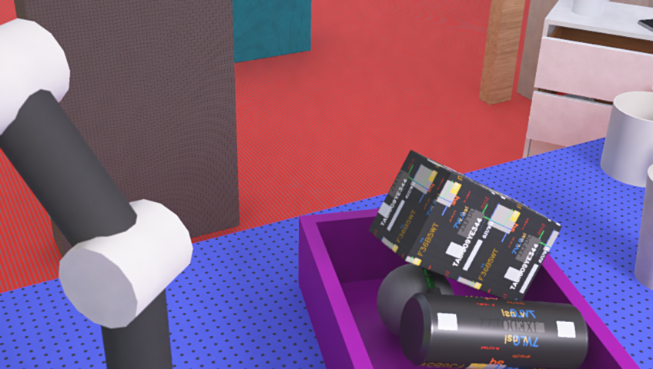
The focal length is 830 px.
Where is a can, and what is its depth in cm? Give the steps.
Pixel: (491, 333)
Edge pixels: (399, 328), (588, 338)
Apparent size = √((588 - 399)² + (338 - 328)²) = 189 px
True size ≈ 14.0 cm
Distance from the camera = focal length × true size / apparent size = 830 × 14.0 / 189 = 61.5 cm
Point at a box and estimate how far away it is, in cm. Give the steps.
Pixel: (463, 229)
Edge pixels: (387, 195), (538, 268)
Apparent size = √((538 - 387)² + (268 - 195)²) = 168 px
True size ≈ 14.0 cm
Distance from the camera = focal length × true size / apparent size = 830 × 14.0 / 168 = 69.2 cm
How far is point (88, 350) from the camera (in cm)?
70.3
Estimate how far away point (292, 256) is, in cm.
83.1
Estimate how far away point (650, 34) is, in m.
1.880
